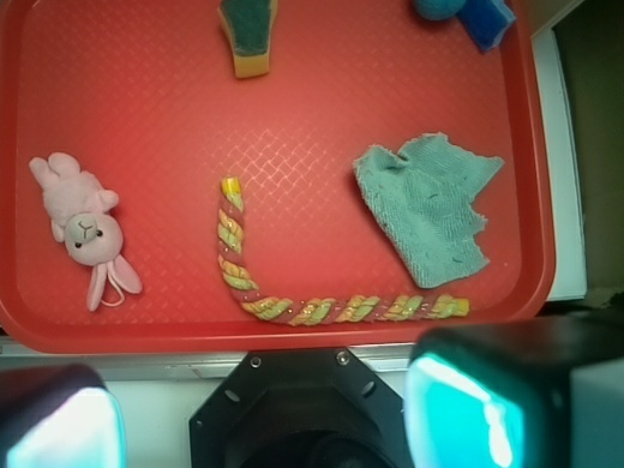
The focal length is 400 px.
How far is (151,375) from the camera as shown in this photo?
26.5cm

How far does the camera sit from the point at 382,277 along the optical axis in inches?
11.49

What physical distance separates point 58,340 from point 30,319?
0.028 meters

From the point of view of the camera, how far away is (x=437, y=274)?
29.0 cm

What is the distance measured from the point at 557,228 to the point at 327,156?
0.617ft

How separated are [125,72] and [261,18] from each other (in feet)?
0.355

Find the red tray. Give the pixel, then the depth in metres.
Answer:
(145, 76), 0.284 metres

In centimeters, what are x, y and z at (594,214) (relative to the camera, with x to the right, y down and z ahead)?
(21.9, -1.6, 31.4)

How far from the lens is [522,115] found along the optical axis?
0.310 m

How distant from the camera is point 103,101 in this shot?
0.912 feet

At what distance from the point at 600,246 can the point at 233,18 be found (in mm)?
320

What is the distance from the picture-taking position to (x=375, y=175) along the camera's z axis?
0.925 feet

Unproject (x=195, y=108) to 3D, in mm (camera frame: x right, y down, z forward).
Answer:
(-86, -93, 287)

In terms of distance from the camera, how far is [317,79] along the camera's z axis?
301 mm

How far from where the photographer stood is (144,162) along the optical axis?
0.278m
